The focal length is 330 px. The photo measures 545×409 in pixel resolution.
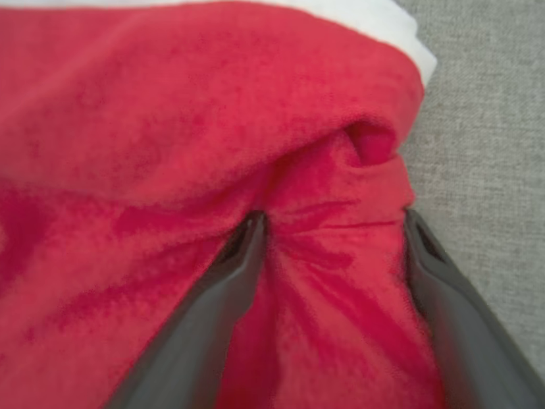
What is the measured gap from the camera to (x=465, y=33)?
3.89 inches

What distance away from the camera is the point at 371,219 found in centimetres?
8.6

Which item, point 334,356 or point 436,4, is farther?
point 436,4

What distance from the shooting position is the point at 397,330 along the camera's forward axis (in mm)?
78

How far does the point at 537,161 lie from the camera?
8.4 cm

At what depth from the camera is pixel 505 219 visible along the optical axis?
83mm

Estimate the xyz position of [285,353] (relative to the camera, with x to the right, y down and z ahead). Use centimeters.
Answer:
(0.4, 3.9, 8.7)

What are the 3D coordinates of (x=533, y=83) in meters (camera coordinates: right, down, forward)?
(0.082, -0.038, 0.089)

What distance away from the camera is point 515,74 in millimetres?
91

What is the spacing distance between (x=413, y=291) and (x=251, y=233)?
4.7cm

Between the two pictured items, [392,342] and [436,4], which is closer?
[392,342]

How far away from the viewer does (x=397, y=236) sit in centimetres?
8.6

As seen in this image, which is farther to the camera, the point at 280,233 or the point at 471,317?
the point at 280,233

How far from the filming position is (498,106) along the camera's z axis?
0.297 ft

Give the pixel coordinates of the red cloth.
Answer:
(128, 109)

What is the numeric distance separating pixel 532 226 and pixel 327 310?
2.44 inches

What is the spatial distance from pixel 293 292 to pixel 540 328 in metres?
0.066
